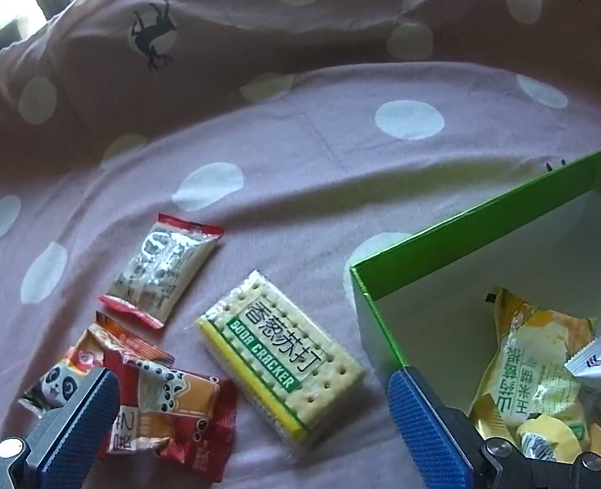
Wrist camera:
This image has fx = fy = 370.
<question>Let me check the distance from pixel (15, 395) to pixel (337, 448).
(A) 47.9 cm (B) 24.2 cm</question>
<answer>B</answer>
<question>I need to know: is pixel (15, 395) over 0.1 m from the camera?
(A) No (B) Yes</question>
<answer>B</answer>
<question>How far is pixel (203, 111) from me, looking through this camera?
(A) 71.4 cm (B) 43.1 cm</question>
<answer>B</answer>
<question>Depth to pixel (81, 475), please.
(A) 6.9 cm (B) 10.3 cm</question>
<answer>A</answer>
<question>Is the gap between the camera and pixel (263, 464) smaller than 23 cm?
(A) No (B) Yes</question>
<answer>B</answer>
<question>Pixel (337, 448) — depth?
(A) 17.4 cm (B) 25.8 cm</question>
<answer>A</answer>
